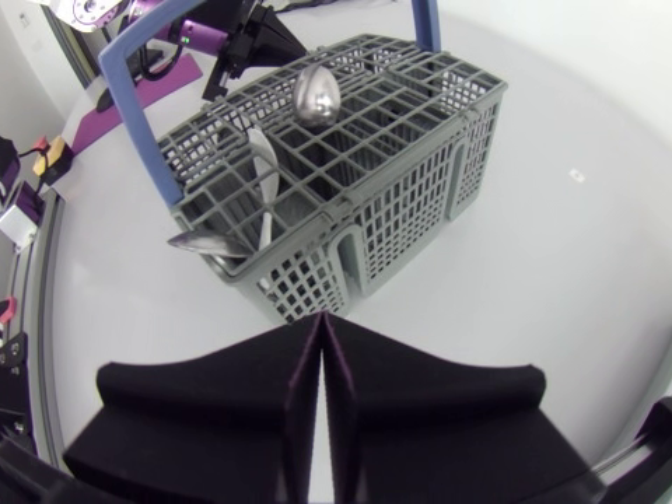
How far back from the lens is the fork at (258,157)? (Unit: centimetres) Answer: 17.3 cm or so.
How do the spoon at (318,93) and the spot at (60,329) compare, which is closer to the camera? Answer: I'd say the spoon at (318,93).
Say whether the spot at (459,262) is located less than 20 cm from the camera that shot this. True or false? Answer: False
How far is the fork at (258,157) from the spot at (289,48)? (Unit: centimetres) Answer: 18.4 cm or so.
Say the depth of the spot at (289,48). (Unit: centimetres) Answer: Looks like 27.5 cm.
